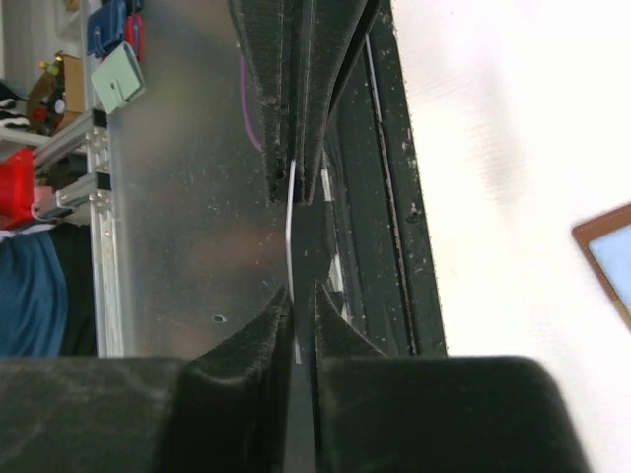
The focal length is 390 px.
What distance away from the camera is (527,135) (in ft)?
1.012

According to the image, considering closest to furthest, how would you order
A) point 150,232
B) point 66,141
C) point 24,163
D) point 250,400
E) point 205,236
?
point 250,400
point 205,236
point 150,232
point 66,141
point 24,163

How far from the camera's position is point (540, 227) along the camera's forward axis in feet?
0.991

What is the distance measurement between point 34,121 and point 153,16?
1612mm

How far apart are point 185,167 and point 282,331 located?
0.514m

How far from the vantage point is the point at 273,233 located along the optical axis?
459mm

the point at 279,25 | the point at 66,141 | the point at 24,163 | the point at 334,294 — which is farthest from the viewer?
the point at 24,163

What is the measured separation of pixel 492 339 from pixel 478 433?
326mm

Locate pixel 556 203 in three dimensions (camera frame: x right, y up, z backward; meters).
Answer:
(0.184, 0.027, -0.296)

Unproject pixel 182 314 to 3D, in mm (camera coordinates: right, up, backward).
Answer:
(-195, -110, -557)

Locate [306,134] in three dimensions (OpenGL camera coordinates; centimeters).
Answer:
(-0.3, 2.8, -10.6)

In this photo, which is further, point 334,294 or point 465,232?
point 334,294

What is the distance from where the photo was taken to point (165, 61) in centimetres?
59.5

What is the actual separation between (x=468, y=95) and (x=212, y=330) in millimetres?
412

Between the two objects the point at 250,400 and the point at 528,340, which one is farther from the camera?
the point at 528,340

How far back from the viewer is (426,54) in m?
0.358

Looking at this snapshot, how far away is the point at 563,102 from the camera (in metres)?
0.295

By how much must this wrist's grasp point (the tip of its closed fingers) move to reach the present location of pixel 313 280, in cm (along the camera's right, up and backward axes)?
(0.0, -2.6, -27.6)

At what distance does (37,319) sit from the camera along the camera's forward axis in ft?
2.683

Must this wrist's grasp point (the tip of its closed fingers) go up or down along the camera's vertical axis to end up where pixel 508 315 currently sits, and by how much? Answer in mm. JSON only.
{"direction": "down", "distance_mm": 43}

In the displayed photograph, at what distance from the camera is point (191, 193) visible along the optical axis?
1.806 feet

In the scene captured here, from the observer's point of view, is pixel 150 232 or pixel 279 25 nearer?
pixel 279 25

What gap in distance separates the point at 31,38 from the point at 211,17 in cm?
218.0

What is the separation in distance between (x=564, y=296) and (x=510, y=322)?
45mm

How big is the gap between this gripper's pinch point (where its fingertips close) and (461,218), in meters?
0.233

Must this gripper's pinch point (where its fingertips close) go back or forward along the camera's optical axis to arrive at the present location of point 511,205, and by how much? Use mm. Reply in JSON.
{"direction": "forward", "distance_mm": 166}

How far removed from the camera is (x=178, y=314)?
0.562 metres
